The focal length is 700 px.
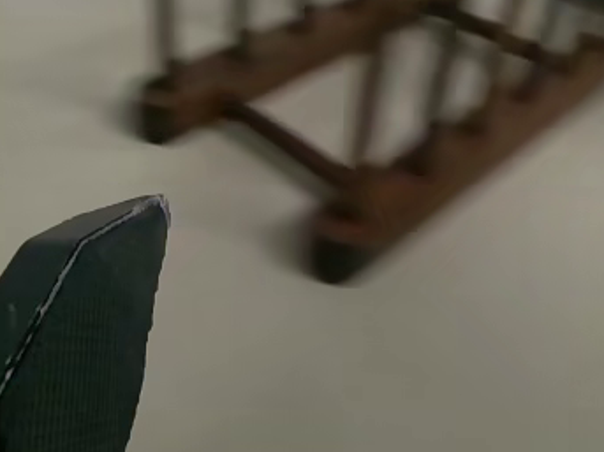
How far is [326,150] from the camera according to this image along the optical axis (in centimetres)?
29.0

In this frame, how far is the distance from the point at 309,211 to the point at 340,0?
14.5 cm

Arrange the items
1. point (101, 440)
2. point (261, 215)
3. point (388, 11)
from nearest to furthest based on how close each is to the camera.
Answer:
point (101, 440), point (261, 215), point (388, 11)

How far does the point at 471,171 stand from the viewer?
0.868 ft

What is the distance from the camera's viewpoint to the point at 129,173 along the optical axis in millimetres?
264

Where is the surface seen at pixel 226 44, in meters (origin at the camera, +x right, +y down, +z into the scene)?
(-0.033, -0.080, 0.302)

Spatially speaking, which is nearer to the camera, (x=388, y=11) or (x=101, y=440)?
(x=101, y=440)

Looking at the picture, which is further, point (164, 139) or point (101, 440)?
point (164, 139)

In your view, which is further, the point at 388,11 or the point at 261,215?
the point at 388,11

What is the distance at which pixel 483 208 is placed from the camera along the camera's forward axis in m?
0.27

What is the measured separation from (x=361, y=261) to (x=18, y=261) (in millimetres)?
166

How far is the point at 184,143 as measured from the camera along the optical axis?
0.921ft

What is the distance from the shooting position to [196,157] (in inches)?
10.83

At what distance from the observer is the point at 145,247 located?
96mm

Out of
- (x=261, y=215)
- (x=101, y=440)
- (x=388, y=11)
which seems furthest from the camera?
(x=388, y=11)

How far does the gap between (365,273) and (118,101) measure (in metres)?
0.13

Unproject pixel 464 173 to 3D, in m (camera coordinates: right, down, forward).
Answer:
(0.062, -0.020, 0.262)

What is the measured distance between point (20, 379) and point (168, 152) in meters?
0.22

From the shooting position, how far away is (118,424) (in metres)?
0.09

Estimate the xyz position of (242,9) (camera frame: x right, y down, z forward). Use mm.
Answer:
(-25, -90, 283)

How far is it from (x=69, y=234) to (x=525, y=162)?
24.8cm

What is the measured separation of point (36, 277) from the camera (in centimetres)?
7.3
